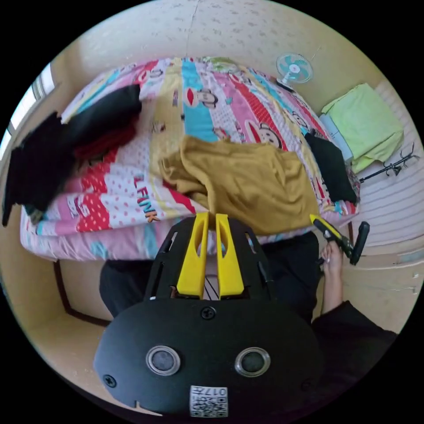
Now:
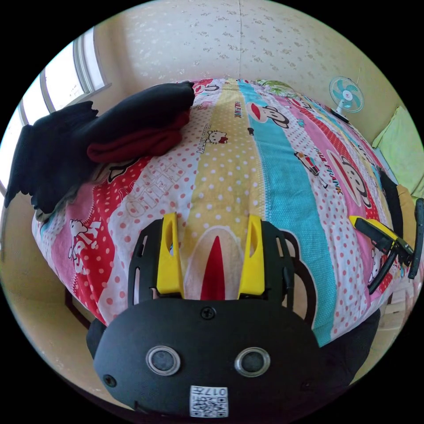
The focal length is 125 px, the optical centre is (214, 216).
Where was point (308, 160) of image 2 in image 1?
[223, 131]
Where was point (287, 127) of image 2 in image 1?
[214, 107]
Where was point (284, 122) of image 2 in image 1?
[213, 103]
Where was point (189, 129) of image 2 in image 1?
[140, 122]
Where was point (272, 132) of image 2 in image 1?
[199, 114]
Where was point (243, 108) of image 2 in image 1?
[180, 96]
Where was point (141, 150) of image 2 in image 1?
[111, 145]
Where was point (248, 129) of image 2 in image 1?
[181, 116]
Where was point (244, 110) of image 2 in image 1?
[181, 98]
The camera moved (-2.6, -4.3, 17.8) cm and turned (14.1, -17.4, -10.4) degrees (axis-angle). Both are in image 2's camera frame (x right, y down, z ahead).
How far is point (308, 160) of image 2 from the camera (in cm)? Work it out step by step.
Match in image 1: (223, 131)
Lens distortion: too large to triangulate
Depth ≈ 23.0 cm
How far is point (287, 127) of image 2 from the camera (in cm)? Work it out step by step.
Match in image 1: (214, 107)
Lens distortion: too large to triangulate
Depth ≈ 30.2 cm
